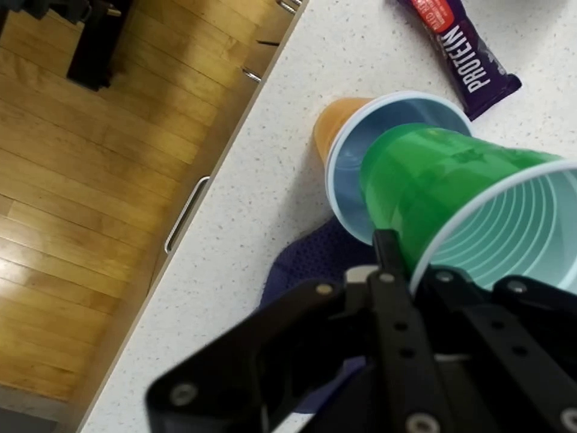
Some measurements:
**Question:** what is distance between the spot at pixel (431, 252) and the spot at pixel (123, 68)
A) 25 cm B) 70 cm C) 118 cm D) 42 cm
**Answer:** C

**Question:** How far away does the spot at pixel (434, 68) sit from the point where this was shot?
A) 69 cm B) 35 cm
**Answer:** B

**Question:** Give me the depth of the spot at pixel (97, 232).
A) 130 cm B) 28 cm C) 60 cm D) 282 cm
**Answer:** A

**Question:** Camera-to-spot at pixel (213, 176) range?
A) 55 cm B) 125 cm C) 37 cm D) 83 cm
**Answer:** C

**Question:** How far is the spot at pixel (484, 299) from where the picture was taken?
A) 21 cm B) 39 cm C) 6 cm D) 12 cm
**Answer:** D

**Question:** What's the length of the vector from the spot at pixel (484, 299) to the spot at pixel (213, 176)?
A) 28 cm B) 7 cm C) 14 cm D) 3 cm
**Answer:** A

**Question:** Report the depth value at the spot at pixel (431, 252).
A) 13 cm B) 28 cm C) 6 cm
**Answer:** A

